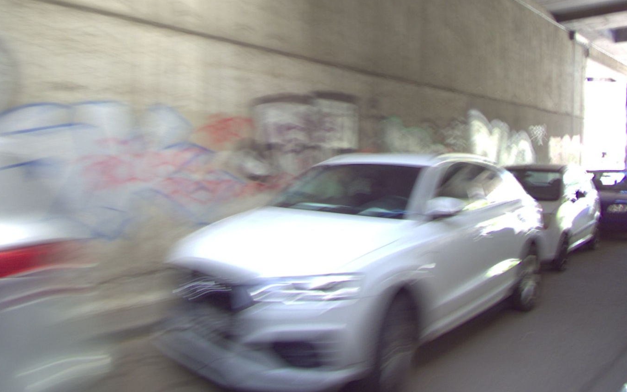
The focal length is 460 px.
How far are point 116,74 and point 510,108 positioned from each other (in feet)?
29.6

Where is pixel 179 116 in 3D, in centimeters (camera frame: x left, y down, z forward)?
(139, -80, 461)

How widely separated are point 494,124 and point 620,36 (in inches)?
314

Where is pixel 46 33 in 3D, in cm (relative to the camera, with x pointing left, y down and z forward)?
(227, -132, 362)

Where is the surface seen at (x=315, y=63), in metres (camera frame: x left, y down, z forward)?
(-0.03, -1.69, 5.99)

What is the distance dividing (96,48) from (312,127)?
9.52 ft

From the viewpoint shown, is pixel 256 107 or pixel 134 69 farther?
pixel 256 107

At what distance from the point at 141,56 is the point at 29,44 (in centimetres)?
100

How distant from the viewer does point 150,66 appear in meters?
4.31

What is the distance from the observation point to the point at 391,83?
7.27 metres

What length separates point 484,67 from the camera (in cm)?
958

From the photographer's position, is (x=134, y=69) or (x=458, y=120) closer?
(x=134, y=69)

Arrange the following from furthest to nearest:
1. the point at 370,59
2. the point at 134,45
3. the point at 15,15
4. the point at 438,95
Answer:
1. the point at 438,95
2. the point at 370,59
3. the point at 134,45
4. the point at 15,15

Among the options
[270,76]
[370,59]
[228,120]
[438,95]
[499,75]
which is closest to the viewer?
[228,120]

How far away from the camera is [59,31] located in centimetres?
371

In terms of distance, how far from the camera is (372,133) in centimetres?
696

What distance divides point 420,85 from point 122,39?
17.2 ft

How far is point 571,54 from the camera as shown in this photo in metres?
13.4

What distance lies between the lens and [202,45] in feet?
15.5

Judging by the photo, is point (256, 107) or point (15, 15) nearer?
point (15, 15)

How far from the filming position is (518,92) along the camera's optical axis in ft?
35.8

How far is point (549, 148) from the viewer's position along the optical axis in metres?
12.5

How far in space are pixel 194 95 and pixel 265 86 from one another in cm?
99
